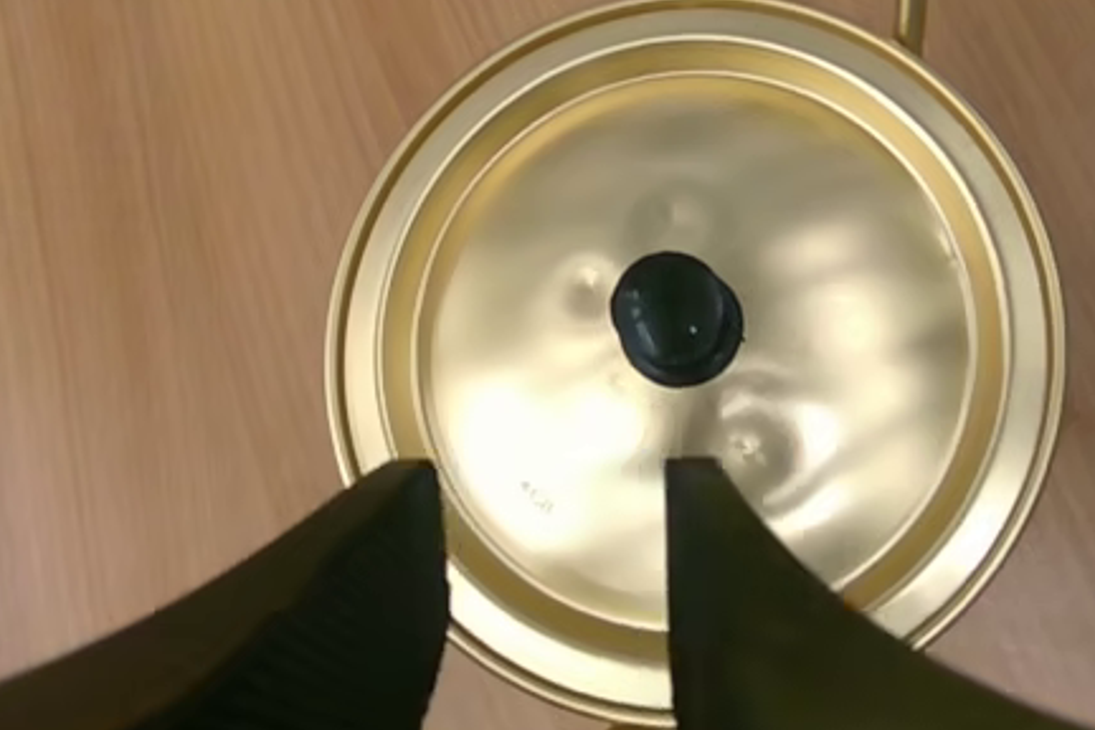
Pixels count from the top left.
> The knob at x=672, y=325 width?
~2.9 cm
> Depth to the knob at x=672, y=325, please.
~20.2 cm
